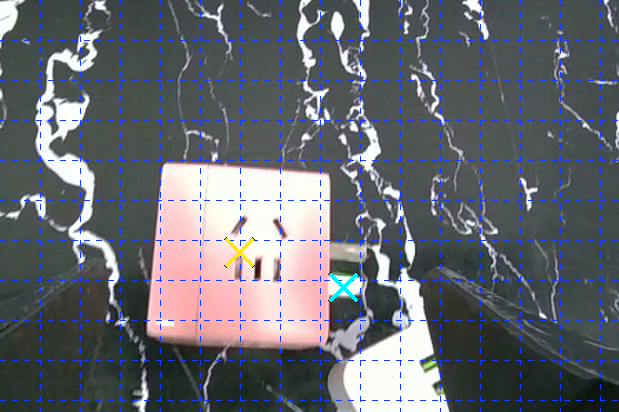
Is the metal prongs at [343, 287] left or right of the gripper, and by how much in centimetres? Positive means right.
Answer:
2.8
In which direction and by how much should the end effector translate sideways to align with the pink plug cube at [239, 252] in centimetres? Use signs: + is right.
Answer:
-1.0
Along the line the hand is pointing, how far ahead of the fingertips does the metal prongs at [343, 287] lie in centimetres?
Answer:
2.8
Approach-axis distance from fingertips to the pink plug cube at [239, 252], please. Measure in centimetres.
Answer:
2.4
